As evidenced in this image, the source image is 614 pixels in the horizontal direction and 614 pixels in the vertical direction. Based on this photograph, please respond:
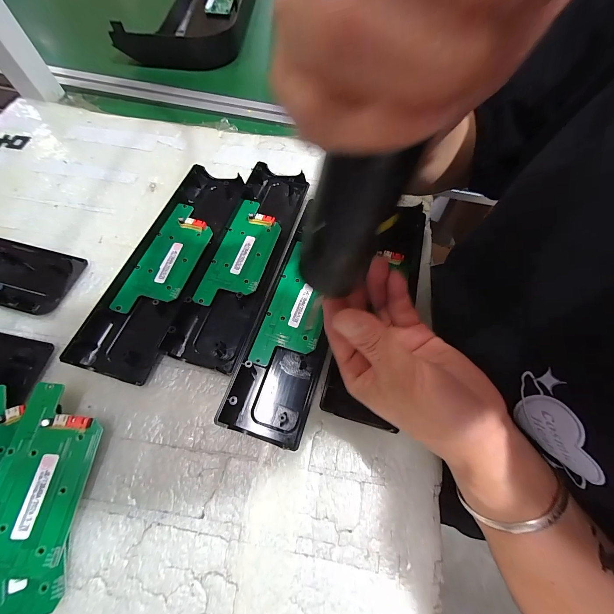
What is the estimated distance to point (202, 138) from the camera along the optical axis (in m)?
0.375

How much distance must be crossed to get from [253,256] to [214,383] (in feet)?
0.431

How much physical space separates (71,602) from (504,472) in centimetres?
28.1

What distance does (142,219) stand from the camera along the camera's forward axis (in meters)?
0.310

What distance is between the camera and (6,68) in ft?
1.200

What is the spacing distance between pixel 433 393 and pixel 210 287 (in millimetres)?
215

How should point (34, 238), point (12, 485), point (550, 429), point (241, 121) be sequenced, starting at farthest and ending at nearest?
point (241, 121) > point (34, 238) > point (12, 485) > point (550, 429)

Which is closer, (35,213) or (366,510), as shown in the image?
(366,510)

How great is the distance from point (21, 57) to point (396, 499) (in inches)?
26.13

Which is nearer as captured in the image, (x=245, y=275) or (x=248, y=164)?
(x=245, y=275)

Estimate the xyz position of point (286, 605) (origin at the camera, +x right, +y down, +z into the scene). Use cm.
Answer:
(-1.4, 20.0, 18.2)

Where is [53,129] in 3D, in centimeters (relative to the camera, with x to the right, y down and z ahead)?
(-34.4, -24.1, 36.8)

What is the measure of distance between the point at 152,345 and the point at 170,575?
168 mm

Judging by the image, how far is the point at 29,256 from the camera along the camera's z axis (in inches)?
10.99

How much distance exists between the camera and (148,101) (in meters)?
0.417

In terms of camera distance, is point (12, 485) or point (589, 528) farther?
point (12, 485)

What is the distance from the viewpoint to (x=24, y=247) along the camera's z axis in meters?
0.282

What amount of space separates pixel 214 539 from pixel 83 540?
3.56 inches

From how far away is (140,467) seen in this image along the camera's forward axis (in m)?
0.210

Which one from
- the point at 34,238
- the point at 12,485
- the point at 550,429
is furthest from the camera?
the point at 34,238

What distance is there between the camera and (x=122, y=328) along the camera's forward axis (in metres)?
0.252

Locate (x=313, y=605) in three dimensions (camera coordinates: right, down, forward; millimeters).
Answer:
(5, 200, 182)

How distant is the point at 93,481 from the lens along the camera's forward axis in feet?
0.673
